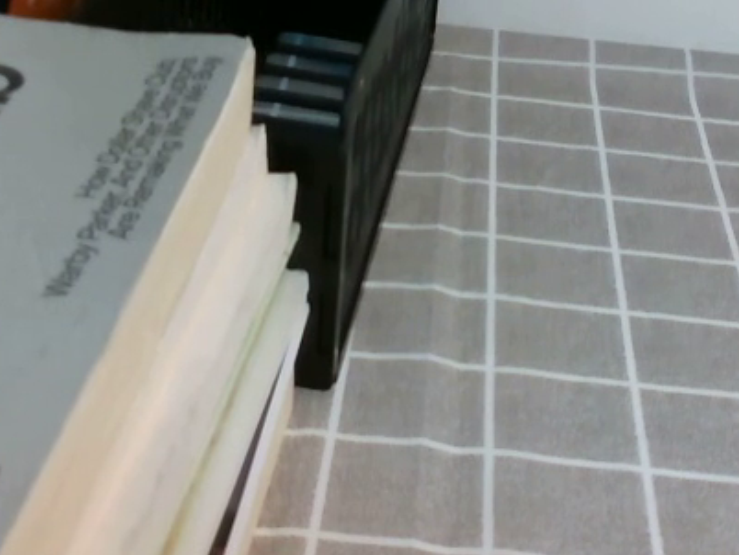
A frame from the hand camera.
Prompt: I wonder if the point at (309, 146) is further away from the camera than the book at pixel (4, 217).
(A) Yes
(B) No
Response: A

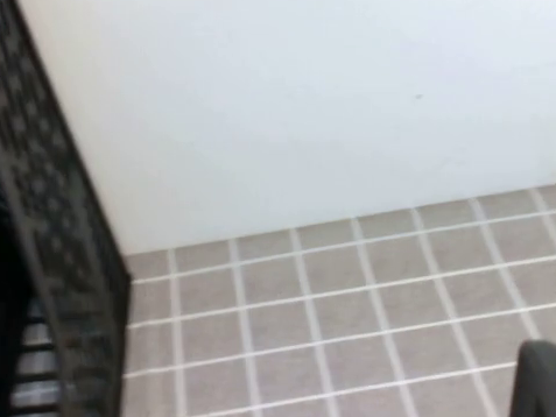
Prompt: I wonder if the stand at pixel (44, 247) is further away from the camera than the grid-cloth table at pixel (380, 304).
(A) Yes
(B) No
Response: B

